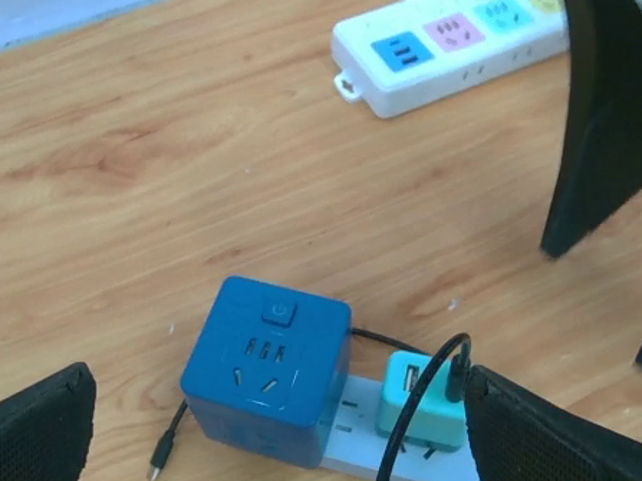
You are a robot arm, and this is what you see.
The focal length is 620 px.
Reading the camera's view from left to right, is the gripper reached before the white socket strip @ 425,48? Yes.
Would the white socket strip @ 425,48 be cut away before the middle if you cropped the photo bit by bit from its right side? Yes.
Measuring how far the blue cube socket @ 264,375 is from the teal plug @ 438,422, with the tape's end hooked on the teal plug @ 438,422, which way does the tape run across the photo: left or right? Left.
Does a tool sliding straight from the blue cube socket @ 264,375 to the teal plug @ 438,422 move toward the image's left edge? No.
